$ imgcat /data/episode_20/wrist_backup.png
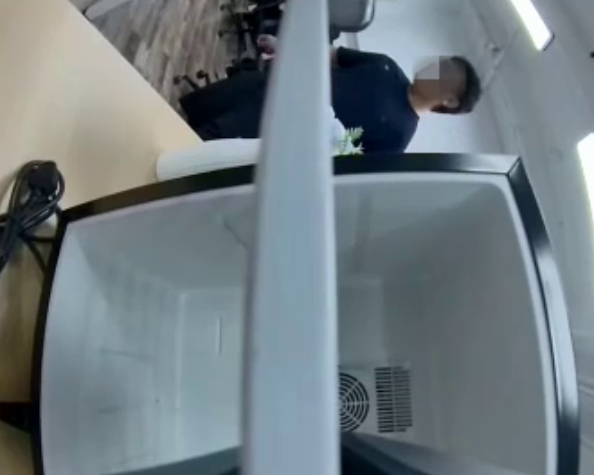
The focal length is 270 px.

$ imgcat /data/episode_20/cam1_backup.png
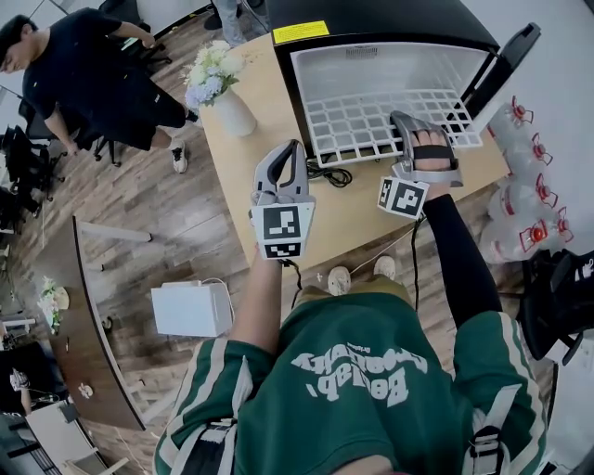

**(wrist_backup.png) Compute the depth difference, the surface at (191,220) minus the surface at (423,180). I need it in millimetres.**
48

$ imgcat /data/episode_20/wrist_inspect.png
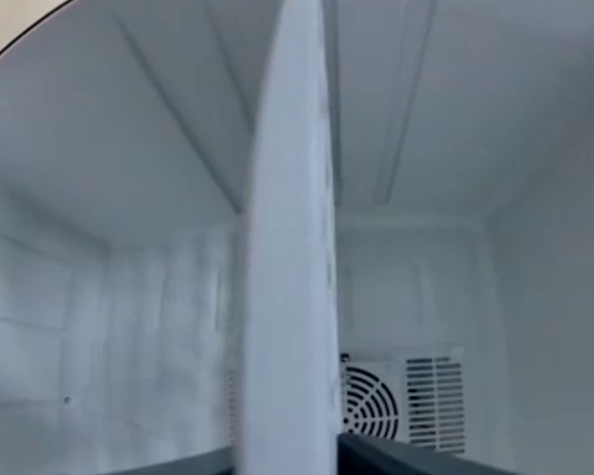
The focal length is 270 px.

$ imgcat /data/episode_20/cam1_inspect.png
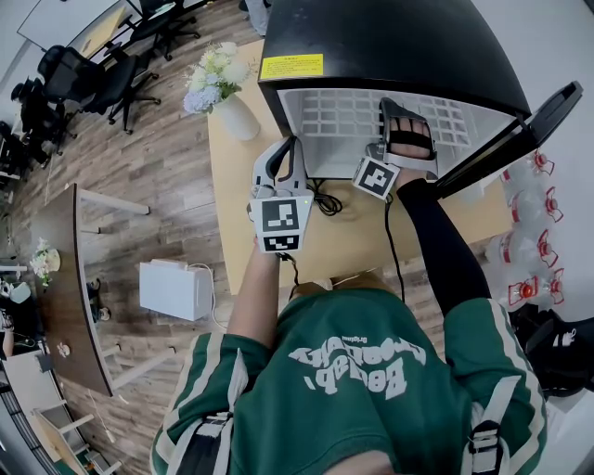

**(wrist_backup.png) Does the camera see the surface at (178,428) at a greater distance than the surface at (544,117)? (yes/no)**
no

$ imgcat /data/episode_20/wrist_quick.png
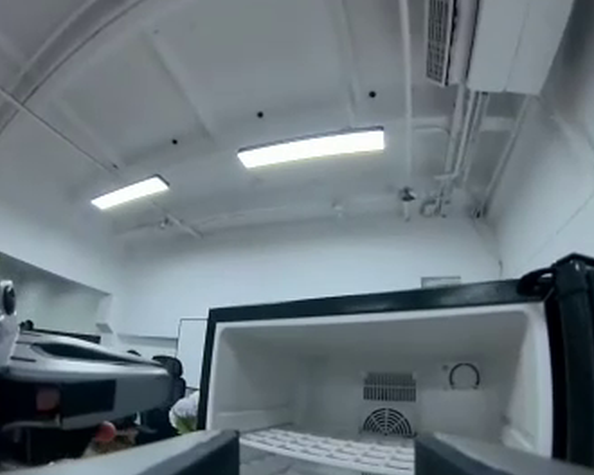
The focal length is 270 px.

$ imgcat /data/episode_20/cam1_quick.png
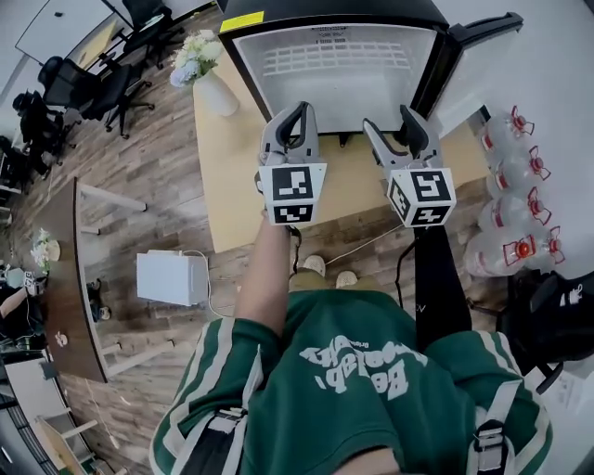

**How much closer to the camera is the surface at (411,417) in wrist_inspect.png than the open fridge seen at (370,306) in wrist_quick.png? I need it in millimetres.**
83

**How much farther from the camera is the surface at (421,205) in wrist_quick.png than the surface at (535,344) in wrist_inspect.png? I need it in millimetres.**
2944

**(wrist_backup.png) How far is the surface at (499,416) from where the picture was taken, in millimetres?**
149

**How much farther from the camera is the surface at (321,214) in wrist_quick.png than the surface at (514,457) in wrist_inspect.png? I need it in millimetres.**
3458

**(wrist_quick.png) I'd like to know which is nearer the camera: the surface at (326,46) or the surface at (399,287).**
surface at (326,46)

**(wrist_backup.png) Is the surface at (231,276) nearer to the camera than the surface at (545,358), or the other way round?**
surface at (545,358)

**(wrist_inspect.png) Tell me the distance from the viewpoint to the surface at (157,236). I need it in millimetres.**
265

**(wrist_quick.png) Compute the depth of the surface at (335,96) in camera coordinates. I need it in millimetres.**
2413

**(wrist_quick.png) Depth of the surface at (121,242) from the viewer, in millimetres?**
4540

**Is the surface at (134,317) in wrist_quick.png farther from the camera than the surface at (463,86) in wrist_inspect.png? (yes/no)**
yes

